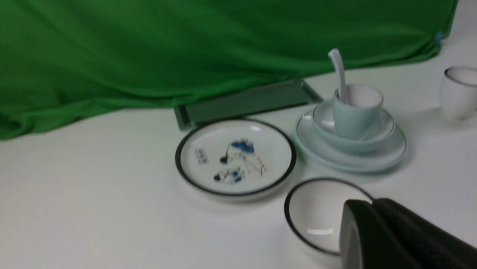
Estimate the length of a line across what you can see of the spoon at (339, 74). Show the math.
Real span ≈ 8.8 cm
Opposite edges: (333, 49), (346, 103)
Span in the image = √((346 − 333)² + (103 − 49)²) = 56 px
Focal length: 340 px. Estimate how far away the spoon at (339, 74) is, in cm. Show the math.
Distance from the camera = focal length × real span ÷ span in the image = 340 × 8.8 ÷ 56 = 53.4 cm
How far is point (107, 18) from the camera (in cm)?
59.9
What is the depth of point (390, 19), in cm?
78.4
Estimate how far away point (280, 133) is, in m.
0.577
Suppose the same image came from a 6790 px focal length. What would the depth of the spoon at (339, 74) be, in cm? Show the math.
Distance from the camera = focal length × real span ÷ span in the image = 6790 × 8.8 ÷ 56 = 1067.0 cm
